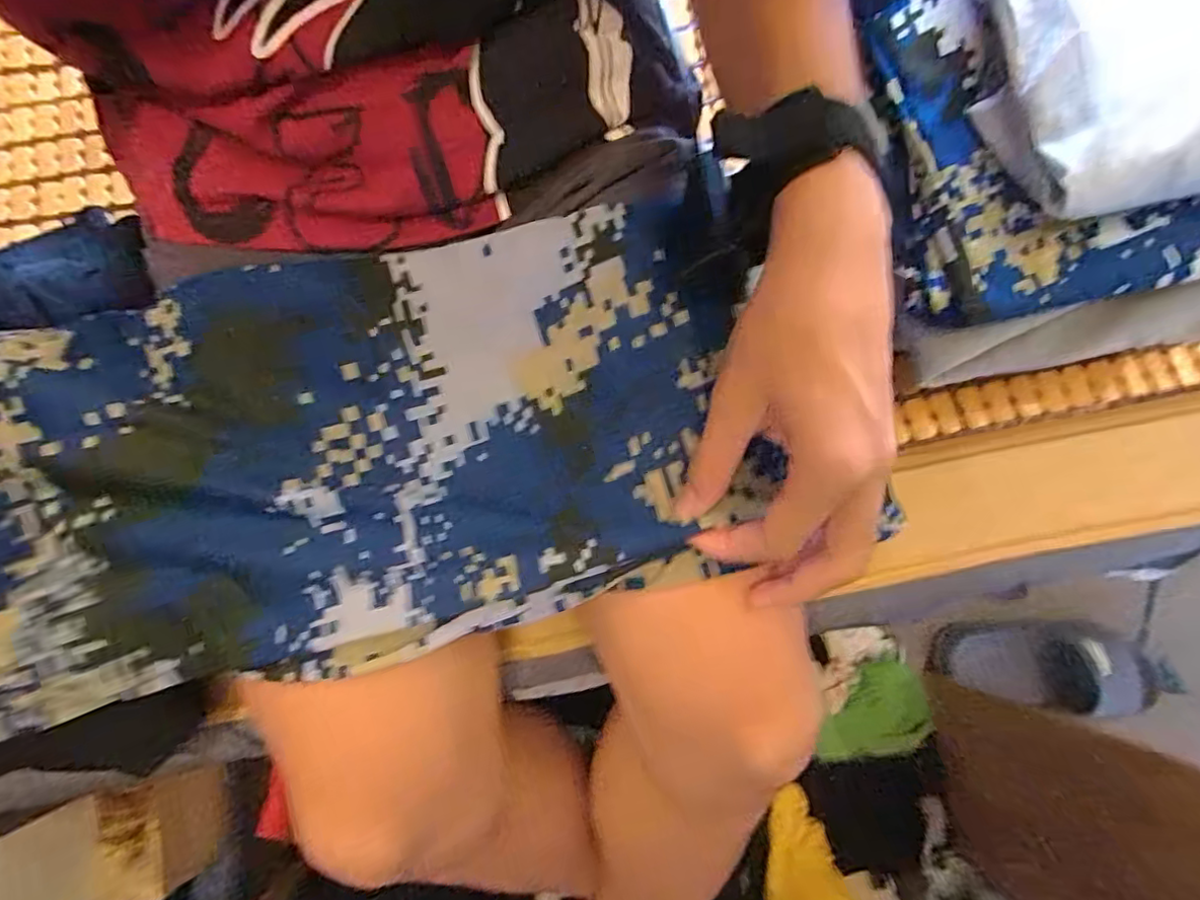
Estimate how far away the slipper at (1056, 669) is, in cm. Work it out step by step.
Opposite edges: (929, 652), (1157, 684)
True size across the view ~ 31.2 cm
Size in the image = sqrt((1157 - 929)**2 + (684 - 652)**2) = 230 px
Focal length ~ 590 px
Depth = focal length * true size / size in the image = 590 * 31.2 / 230 = 80.0 cm
